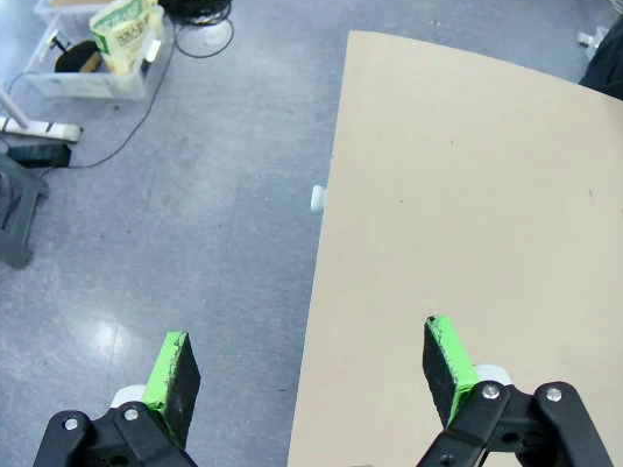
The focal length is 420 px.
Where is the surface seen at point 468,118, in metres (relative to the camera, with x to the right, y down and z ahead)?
(0.185, -0.138, 0.461)

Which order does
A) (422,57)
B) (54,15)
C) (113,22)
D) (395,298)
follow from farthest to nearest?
(54,15)
(113,22)
(422,57)
(395,298)

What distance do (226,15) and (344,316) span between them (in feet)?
5.653

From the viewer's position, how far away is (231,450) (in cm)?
117.8

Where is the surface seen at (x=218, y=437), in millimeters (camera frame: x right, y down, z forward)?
(-299, 635, 1192)

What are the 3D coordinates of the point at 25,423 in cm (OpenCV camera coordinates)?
(-107.9, 69.6, 119.9)

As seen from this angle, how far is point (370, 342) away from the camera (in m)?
0.380

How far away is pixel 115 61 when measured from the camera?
54.01 inches

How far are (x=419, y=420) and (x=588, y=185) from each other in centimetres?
34.9

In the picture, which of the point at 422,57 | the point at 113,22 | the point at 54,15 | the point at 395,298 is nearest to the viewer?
the point at 395,298

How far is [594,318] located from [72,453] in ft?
1.597

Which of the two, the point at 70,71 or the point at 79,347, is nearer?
the point at 79,347

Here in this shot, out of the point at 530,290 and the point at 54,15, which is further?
the point at 54,15

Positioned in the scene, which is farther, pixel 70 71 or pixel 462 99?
pixel 70 71

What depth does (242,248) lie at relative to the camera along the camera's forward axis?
1.377m

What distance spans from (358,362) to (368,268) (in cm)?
9.2

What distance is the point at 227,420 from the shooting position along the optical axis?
120.8 centimetres

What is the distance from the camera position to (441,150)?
44.7 centimetres

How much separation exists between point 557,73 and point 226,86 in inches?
58.99

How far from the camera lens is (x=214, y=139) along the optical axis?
150.1 centimetres

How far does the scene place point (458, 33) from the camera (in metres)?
1.691

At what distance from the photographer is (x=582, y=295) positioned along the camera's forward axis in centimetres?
39.8

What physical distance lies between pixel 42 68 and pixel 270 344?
1.617 m
